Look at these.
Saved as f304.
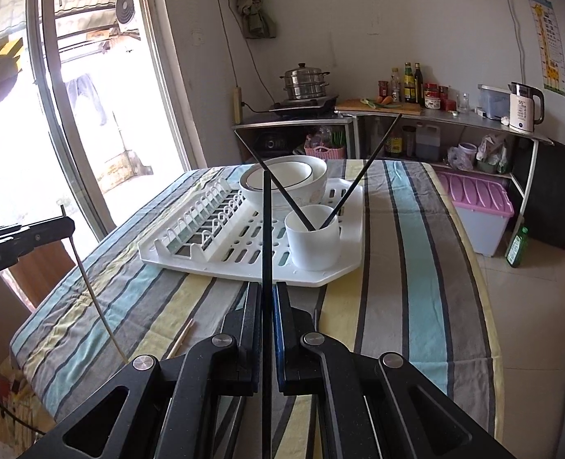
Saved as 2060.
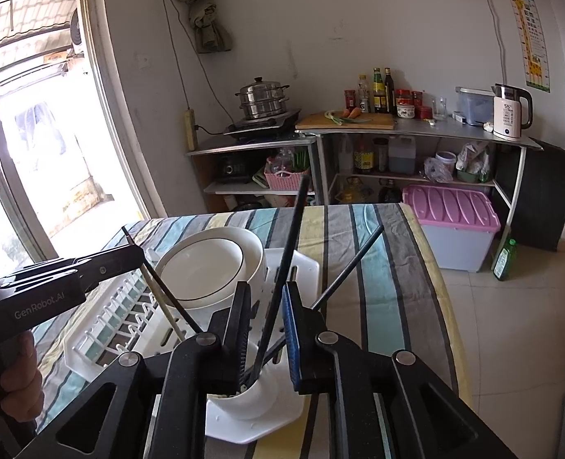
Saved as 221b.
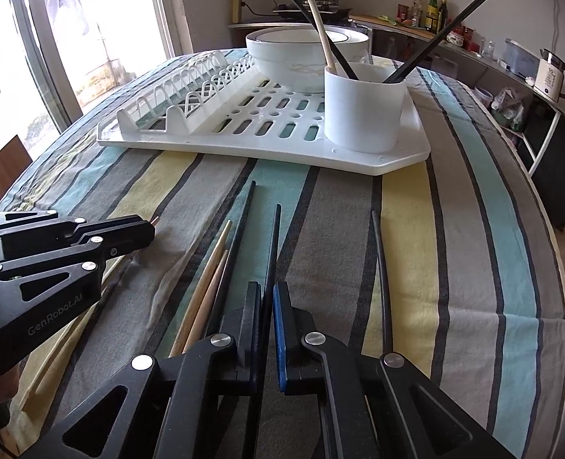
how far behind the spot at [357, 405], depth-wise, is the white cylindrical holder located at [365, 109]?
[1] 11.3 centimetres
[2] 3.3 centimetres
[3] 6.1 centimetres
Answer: [1]
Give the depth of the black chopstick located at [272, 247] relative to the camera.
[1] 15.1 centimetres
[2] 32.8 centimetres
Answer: [1]
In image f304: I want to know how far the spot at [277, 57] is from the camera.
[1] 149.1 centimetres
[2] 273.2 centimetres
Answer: [1]
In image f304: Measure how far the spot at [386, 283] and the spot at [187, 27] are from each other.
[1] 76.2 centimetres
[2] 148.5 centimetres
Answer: [2]
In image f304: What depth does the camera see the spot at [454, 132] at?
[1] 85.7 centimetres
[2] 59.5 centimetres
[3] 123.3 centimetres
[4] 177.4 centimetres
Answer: [3]
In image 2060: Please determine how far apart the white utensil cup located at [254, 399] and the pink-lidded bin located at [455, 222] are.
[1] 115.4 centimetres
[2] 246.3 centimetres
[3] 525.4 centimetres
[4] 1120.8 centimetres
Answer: [1]
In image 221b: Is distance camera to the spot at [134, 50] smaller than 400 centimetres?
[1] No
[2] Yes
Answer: [2]
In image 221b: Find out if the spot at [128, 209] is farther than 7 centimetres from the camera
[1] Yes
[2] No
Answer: [1]
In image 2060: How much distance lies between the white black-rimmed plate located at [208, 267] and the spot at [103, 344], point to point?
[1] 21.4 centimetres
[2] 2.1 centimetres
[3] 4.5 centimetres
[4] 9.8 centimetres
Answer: [1]
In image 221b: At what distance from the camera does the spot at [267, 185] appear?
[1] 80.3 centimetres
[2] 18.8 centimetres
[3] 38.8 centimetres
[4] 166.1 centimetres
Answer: [2]
